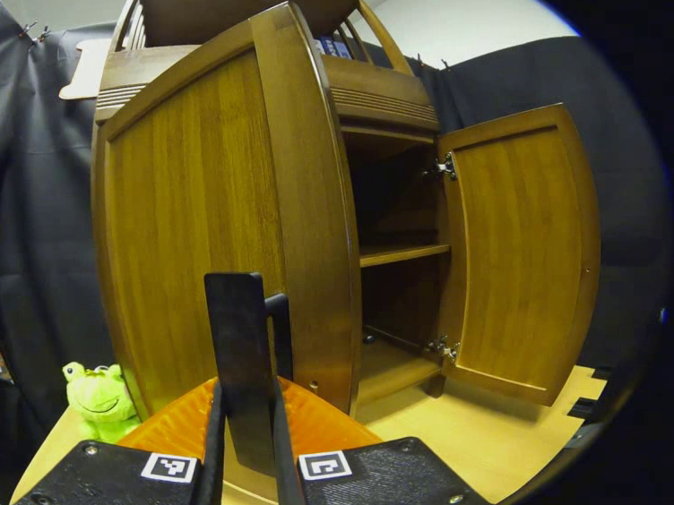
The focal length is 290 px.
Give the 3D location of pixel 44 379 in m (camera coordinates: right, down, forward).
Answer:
(-0.651, 0.369, 0.341)

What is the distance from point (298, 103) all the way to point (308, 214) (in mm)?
66

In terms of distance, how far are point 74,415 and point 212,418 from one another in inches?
26.73

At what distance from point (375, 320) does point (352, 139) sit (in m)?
0.56

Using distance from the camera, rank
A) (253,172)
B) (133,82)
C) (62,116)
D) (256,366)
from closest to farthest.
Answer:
(256,366) → (253,172) → (133,82) → (62,116)

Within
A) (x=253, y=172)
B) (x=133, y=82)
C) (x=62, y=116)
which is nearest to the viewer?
(x=253, y=172)

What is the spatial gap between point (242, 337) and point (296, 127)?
0.11 metres

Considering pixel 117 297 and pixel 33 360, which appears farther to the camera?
pixel 33 360

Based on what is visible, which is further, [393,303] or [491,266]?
[393,303]

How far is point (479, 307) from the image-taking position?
44.9cm

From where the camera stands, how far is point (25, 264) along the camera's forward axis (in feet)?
1.17

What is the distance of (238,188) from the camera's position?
15.0 centimetres

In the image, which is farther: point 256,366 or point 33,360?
point 33,360

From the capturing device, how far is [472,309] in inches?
18.22

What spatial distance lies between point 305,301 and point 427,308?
0.51 meters

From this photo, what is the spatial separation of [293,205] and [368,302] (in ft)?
2.31

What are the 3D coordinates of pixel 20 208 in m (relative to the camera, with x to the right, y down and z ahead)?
(-0.715, -0.125, 0.346)

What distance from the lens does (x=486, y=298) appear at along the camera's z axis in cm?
43.5

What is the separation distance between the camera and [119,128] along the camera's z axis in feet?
0.65

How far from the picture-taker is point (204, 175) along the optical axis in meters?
0.16

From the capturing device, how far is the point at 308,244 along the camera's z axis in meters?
0.13

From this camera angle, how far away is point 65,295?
0.45 metres

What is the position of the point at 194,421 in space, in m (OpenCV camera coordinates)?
(-0.048, 0.074, 0.081)
